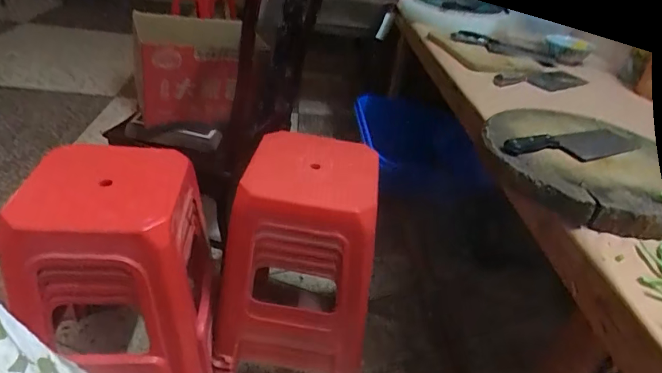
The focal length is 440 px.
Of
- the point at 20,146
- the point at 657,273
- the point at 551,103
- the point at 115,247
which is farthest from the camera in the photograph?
the point at 20,146

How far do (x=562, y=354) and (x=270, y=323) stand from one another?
2.225ft

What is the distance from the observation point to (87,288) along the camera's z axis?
0.750 meters

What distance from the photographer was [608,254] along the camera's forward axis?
0.589m

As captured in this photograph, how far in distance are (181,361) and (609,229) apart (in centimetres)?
80.2

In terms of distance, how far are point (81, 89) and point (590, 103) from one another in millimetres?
2002

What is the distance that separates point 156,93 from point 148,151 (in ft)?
0.874

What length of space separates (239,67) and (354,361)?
69.4 cm

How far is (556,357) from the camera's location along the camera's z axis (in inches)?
40.76

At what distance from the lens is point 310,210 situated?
80.5 cm

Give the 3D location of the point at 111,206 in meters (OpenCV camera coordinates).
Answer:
(-0.426, 0.038, 0.843)

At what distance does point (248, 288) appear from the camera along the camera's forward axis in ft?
3.033

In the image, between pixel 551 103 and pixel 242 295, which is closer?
pixel 242 295

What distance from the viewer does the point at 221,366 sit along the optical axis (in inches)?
39.52

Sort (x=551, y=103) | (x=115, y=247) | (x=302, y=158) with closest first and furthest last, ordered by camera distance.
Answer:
(x=115, y=247) < (x=302, y=158) < (x=551, y=103)

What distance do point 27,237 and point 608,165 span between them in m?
0.973

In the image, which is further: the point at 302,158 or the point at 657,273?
the point at 302,158

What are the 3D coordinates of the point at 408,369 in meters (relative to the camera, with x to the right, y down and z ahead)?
(0.216, 0.506, 1.209)

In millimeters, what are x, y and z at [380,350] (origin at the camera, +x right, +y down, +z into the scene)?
(139, 463, 1233)

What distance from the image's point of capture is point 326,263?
35.19 inches

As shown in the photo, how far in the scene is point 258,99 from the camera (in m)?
1.036

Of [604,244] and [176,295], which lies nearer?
[604,244]

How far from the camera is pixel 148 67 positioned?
1.010 m
